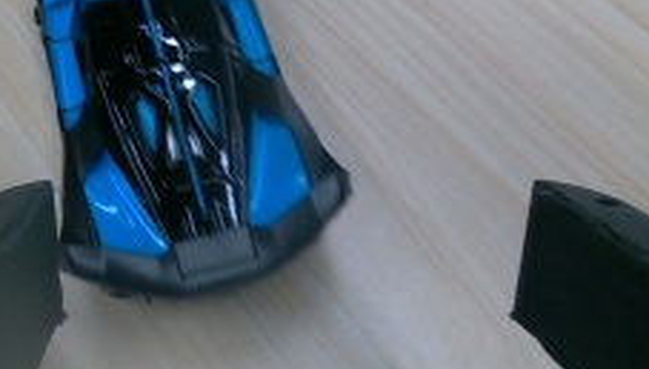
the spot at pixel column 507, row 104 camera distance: 0.20 meters.
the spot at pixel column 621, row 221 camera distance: 0.09 meters.
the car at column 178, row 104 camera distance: 0.15 meters.
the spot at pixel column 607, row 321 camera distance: 0.08 meters.
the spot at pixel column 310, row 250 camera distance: 0.17 meters.
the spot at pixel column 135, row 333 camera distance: 0.16 meters.
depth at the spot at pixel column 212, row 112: 0.15 meters.
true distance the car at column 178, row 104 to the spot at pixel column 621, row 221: 0.10 meters.
